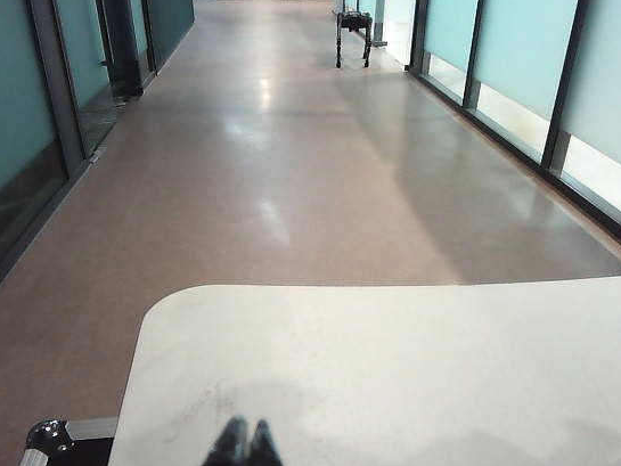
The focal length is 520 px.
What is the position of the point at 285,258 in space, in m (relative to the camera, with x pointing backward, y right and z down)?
(-1.913, -0.093, 0.093)

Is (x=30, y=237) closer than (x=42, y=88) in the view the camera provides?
Yes

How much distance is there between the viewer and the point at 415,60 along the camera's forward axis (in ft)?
14.764

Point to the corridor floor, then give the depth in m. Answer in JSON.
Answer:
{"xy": [268, 164], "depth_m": 2.752}

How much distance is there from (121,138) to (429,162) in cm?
180.3

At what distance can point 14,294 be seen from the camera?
66.75 inches

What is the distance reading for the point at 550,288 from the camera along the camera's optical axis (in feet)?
1.396

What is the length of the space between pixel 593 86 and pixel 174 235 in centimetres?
184.8

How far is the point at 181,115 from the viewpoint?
350.9 centimetres

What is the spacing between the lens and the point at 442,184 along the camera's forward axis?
2531 millimetres

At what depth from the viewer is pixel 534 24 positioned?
263.8 cm

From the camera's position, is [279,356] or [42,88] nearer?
[279,356]

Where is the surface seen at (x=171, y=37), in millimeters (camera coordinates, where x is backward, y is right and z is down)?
(-5123, -1378, -1943)

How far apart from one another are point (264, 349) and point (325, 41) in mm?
5922

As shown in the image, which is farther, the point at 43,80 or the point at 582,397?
the point at 43,80

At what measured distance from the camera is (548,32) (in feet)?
8.279

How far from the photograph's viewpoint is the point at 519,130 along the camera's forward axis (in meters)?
2.897

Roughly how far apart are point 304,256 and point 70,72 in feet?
5.038

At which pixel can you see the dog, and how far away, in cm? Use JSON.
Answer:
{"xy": [356, 25], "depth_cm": 503.4}
